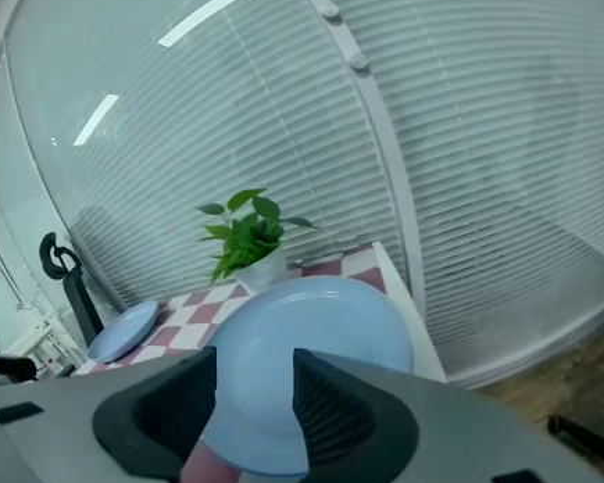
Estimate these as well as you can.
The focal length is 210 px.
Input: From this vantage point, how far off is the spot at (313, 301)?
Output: 298 mm
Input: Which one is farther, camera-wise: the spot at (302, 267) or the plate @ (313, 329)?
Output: the spot at (302, 267)
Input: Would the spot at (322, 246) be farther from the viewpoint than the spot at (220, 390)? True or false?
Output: true
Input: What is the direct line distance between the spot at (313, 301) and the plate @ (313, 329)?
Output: 40 mm
